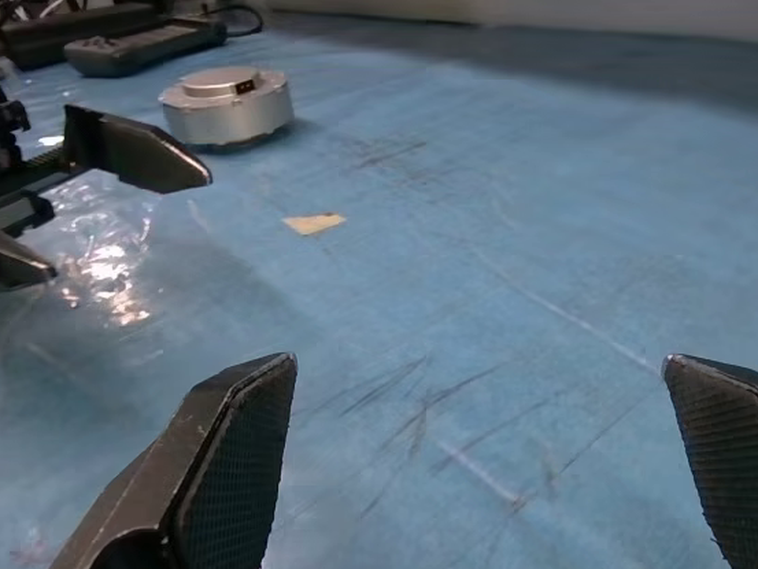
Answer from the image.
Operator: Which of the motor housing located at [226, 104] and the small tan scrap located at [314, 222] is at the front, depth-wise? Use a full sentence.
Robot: Measured from the camera, the closer of the motor housing located at [226, 104] and the small tan scrap located at [314, 222] is the small tan scrap.
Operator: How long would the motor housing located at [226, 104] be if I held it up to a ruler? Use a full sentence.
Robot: The physical length of the motor housing located at [226, 104] comes to roughly 88 millimeters.
